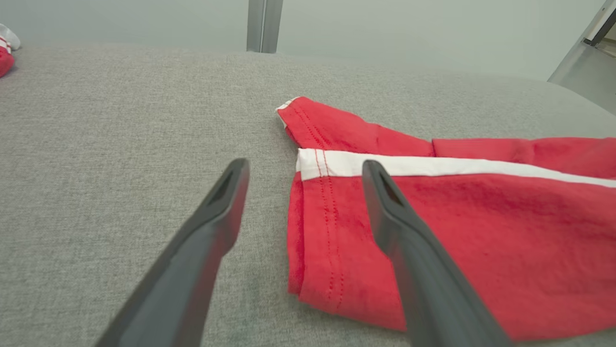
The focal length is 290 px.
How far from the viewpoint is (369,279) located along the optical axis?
142mm

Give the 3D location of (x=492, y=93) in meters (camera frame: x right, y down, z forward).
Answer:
(0.267, -0.116, 0.405)

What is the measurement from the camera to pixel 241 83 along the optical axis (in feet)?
0.938

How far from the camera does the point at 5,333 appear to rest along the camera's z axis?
115 millimetres

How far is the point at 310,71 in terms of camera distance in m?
0.342

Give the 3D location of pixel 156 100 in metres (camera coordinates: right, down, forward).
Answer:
(-0.134, -0.065, 0.238)

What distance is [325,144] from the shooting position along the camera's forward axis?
205 mm

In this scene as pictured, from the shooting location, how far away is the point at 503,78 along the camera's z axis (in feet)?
1.606

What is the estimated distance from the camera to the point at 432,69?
44.3 centimetres

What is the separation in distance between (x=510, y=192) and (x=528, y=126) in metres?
0.251

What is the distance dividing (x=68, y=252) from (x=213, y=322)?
3.35 inches

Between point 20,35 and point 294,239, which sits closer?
point 294,239

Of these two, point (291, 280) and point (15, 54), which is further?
point (15, 54)

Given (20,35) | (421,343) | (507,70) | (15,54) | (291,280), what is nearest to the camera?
(421,343)

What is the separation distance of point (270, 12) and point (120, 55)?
0.407 metres

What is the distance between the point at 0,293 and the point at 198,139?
137 mm

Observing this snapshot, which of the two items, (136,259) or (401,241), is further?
(136,259)

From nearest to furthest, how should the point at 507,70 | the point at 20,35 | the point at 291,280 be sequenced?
the point at 291,280 < the point at 20,35 < the point at 507,70

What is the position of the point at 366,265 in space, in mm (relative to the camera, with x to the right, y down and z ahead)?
(29, 46, 146)

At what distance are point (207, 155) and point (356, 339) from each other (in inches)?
5.88

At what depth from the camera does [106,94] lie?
232mm

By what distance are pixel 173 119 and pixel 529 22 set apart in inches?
38.99

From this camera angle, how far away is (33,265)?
134mm
